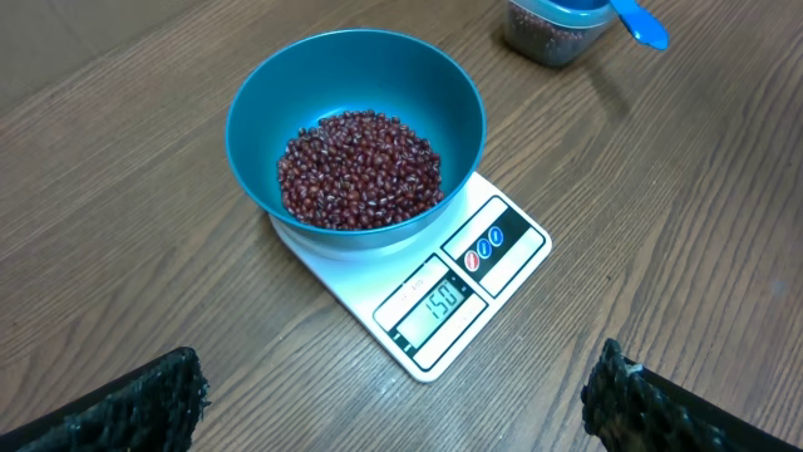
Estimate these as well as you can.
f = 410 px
Question: What translation, sideways and vertical only, points the jaws at the bowl located at (358, 69)? Reply in plain English.
Answer: To face the bowl located at (358, 69) head-on, the hand should translate 3.6 cm to the left and 4.2 cm up.

Question: Please say whether the display located at (444, 299) lies to the right of the robot's hand. Answer yes or no.
Answer: Yes.

Question: How much further along its pointing direction must the tool tip go to reach the level of the display located at (444, 299)? Reply in plain English.
Answer: The fingertips would come level with the display located at (444, 299) after a forward move of 17.4 cm.

Question: gripper pushed 50 cm where it points... still short of the bowl located at (358, 69)? Answer yes or no.
Answer: No.

